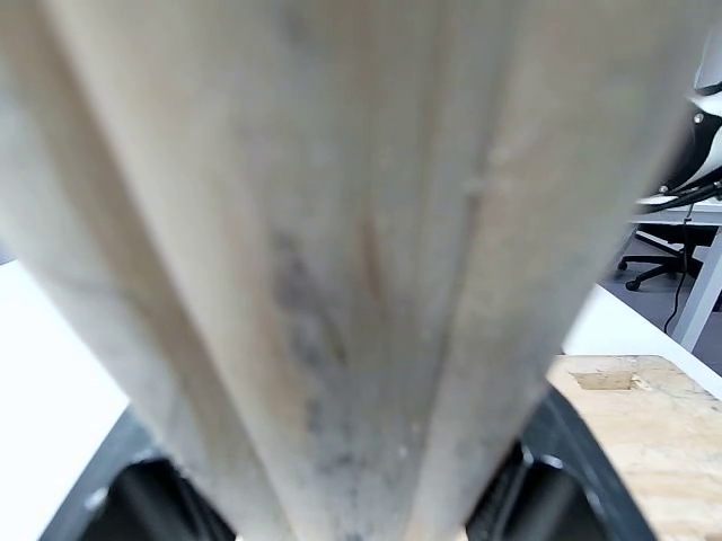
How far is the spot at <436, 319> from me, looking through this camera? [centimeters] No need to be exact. 4
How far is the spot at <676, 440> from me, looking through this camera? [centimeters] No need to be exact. 18
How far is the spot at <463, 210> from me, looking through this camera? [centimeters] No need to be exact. 4
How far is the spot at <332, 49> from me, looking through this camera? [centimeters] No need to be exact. 3
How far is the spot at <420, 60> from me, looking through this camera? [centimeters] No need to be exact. 3
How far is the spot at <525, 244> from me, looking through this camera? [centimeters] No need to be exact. 4
